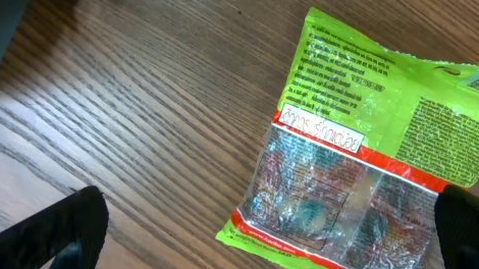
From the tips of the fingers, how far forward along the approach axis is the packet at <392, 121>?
Approximately 89 mm
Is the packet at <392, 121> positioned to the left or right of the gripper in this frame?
Right
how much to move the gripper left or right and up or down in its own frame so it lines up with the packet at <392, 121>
68 mm to the right, 28 mm down
